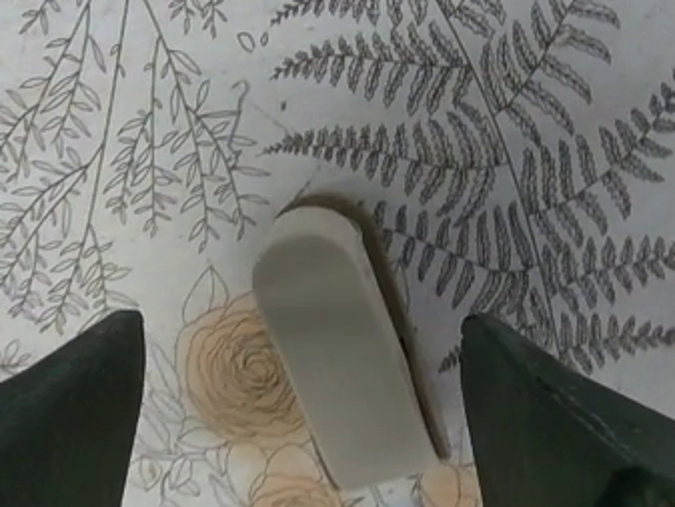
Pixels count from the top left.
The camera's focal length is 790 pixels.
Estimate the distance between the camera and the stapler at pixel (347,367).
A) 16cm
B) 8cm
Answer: A
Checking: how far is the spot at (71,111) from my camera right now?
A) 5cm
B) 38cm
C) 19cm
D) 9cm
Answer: C
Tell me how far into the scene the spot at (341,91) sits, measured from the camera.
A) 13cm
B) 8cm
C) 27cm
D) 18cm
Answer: D
